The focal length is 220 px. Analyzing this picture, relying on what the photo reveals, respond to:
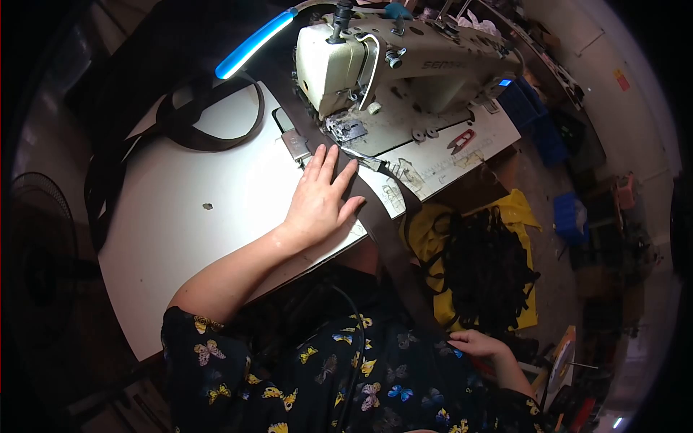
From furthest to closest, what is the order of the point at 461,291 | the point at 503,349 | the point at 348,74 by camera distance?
the point at 461,291 > the point at 503,349 > the point at 348,74

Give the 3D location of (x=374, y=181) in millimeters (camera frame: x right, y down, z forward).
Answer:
(45, -82, 391)

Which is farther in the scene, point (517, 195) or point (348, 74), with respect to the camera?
point (517, 195)

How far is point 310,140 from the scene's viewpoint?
37.2 cm

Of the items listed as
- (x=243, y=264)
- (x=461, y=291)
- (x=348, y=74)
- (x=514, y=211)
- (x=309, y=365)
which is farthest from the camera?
(x=514, y=211)

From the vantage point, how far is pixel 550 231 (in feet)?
5.05

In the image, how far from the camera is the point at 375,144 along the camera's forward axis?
407 mm

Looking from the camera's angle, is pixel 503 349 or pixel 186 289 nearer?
pixel 186 289

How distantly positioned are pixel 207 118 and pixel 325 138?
0.844 feet

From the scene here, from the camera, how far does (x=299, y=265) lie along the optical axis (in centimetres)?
34.1

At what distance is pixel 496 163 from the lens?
2.777 feet

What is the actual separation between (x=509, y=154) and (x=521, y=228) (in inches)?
31.14

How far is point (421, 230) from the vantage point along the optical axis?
46.39 inches

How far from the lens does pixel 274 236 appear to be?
11.64 inches

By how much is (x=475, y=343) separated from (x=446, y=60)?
53.1 centimetres

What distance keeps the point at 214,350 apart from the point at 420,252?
1103mm

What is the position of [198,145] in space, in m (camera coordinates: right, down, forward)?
(-0.262, -0.141, 0.303)

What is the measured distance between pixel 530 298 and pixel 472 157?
1661 mm

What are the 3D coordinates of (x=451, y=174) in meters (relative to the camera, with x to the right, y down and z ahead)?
(0.219, -0.113, 0.434)

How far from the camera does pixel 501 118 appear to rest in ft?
1.70

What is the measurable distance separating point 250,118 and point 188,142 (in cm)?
13.8

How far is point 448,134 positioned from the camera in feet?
1.48

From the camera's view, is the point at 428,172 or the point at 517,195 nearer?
the point at 428,172
